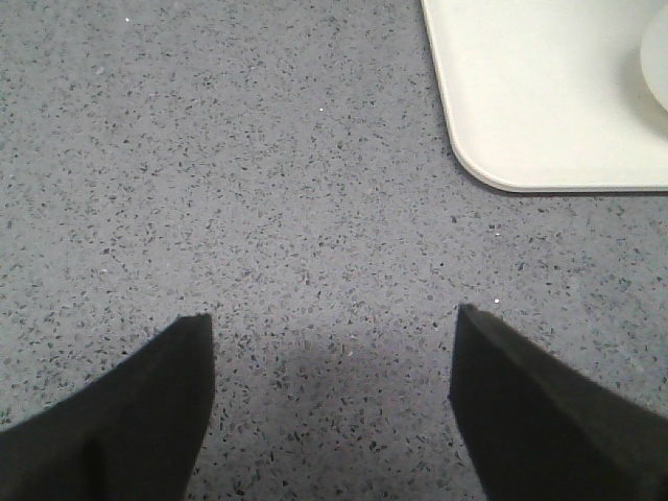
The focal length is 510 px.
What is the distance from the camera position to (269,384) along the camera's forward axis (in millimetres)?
222

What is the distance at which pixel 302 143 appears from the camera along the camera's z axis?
0.28 m

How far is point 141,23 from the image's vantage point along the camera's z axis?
31.4 cm

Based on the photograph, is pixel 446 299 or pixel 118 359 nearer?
pixel 118 359

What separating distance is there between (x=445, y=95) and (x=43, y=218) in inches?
8.66

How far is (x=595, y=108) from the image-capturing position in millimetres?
316

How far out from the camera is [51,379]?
215 mm

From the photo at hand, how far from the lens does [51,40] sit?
0.30m

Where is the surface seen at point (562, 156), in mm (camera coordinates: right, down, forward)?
(130, -41, 296)

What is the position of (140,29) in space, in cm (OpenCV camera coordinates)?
(-11.8, -11.9, 31.2)

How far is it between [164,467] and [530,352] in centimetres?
6.7

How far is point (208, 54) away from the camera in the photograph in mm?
308

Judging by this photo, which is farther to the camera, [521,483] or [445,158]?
[445,158]

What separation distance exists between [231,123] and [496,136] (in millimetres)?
152

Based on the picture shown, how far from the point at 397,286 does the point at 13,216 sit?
18.8 cm

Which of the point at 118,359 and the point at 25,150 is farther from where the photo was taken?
the point at 25,150

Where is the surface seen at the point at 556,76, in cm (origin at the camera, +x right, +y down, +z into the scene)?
(14.0, -9.5, 32.6)

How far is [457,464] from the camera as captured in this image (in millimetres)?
214

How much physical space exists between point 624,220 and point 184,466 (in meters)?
0.27

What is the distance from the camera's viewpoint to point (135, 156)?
0.27 meters

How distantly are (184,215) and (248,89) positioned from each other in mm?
89

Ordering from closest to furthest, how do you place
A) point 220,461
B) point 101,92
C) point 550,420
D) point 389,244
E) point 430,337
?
point 550,420 → point 220,461 → point 430,337 → point 389,244 → point 101,92

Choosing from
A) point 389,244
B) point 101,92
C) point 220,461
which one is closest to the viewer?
point 220,461
